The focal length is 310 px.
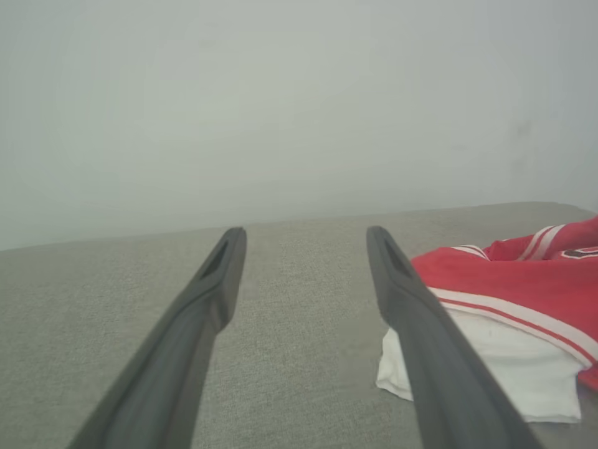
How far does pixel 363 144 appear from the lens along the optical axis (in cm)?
63.9

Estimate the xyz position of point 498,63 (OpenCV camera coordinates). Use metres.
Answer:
(0.437, -0.354, 0.621)

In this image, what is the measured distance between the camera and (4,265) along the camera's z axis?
14.74 inches

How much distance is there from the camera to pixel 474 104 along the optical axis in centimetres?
65.1

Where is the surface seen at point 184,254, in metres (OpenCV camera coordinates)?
(-0.141, 0.037, 0.385)

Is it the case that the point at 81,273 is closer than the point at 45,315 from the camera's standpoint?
No

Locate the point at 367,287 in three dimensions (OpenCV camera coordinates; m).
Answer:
(0.072, 0.067, 0.318)

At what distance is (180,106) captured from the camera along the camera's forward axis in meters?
0.538

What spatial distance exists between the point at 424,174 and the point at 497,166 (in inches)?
8.49

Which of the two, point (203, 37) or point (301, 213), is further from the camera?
point (301, 213)

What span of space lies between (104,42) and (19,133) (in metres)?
0.212

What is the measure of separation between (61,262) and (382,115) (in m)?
0.587

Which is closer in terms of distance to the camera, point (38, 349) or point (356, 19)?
point (38, 349)

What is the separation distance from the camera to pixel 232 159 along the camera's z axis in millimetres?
597

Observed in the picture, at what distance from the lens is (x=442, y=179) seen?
724 mm

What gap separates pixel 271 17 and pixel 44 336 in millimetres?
534

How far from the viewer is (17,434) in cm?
19.5

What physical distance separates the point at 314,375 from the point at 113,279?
0.799ft

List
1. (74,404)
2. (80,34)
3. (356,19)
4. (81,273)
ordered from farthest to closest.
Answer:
(356,19) → (80,34) → (81,273) → (74,404)

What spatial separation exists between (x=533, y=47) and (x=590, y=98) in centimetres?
26.1

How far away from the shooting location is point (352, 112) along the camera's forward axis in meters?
0.604

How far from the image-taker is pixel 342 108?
1.958 ft

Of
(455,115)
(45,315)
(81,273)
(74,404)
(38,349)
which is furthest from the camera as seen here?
(455,115)
